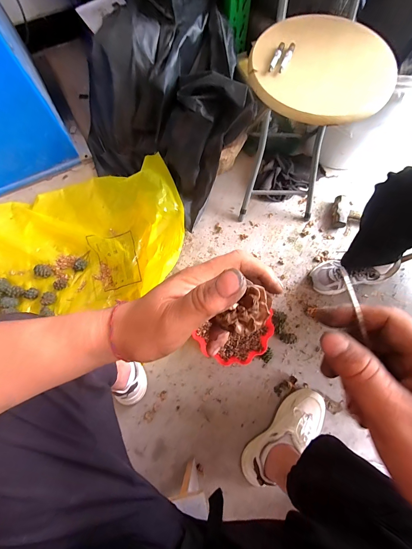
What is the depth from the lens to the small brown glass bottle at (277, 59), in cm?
50.2
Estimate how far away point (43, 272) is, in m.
0.788
